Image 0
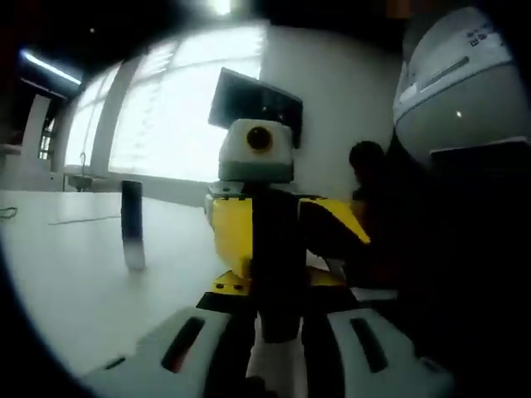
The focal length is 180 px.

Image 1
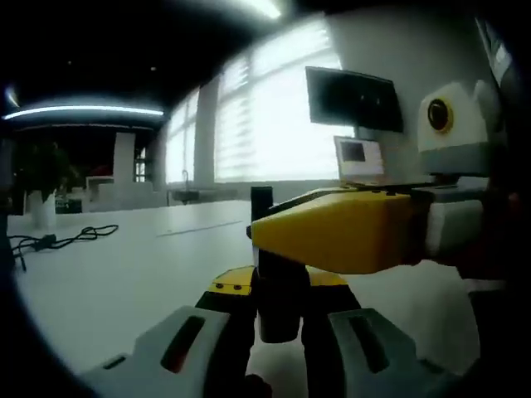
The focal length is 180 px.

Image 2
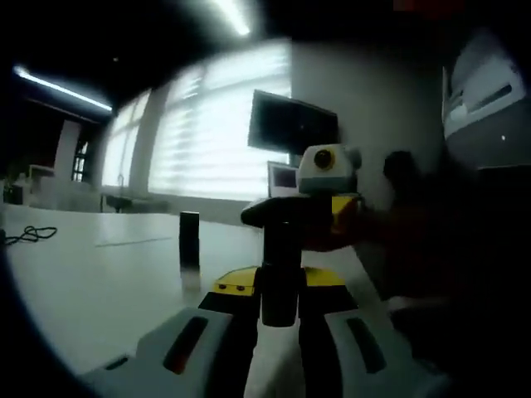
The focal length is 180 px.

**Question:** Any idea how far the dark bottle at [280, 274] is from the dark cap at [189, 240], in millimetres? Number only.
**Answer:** 179

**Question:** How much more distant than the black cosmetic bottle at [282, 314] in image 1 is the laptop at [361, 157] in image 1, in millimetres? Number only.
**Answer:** 838

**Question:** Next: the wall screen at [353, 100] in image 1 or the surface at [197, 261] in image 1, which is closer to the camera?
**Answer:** surface at [197, 261] in image 1

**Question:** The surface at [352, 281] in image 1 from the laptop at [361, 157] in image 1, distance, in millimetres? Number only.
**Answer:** 908

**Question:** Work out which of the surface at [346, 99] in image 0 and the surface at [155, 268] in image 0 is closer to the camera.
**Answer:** surface at [155, 268] in image 0

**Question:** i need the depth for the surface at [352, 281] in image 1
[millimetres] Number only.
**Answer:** 188

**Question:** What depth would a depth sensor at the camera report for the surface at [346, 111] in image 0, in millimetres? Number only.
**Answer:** 1188

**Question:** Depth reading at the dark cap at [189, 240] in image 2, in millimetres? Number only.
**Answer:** 230

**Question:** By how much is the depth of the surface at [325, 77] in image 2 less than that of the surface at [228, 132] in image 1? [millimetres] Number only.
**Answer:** 749

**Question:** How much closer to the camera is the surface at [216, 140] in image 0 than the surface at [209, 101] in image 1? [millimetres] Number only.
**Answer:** 1045

